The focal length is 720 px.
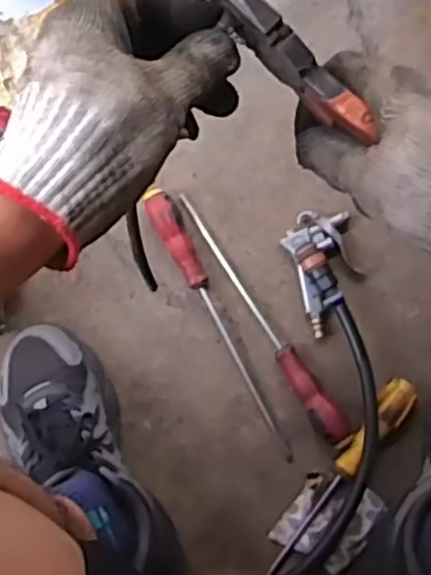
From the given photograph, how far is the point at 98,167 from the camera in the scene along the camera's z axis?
11.29 inches

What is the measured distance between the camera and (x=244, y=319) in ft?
2.567

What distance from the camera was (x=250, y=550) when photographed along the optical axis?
0.752m

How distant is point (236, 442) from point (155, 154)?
0.522 meters

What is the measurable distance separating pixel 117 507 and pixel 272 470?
0.182 meters

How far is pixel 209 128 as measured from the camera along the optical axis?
807 millimetres

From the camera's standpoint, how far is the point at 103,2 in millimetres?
299

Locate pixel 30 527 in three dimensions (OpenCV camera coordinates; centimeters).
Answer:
(-8.8, 11.4, 35.9)

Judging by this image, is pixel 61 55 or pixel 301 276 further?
pixel 301 276

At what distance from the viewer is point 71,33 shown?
0.956 feet

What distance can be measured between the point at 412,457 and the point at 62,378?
0.366 m

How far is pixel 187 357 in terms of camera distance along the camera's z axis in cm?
78.3

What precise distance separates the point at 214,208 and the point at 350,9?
30.0 centimetres

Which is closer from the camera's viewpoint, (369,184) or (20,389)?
(369,184)

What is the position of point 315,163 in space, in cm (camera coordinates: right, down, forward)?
(4.9, -6.1, 34.6)

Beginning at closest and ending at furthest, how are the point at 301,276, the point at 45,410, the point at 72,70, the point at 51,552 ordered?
the point at 72,70, the point at 51,552, the point at 45,410, the point at 301,276

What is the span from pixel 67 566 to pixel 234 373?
16.77 inches

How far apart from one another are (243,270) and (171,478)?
22.9 cm

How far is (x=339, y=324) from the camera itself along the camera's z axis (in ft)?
2.519

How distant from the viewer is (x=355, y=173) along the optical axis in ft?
1.046

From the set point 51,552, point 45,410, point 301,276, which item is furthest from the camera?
point 301,276

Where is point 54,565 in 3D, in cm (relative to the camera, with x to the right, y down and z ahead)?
(-7.6, 13.1, 35.7)
